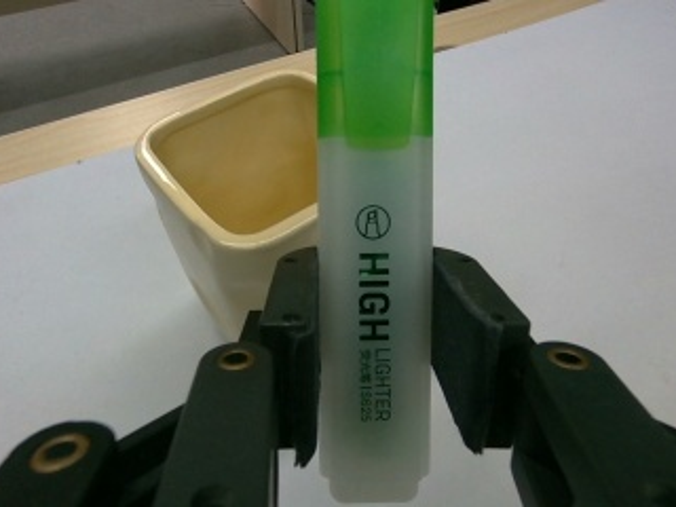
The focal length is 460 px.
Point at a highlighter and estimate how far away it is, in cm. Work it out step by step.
Location: (374, 32)
Opposite edges: (320, 251), (432, 251)
Size in pixels = 432 − 320 = 112 px
Actual size ≈ 2.2 cm
Depth = focal length × actual size ÷ size in pixels = 460 × 2.2 ÷ 112 = 9.0 cm
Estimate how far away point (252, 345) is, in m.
0.075
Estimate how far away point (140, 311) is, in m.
0.258
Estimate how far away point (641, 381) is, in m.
0.234
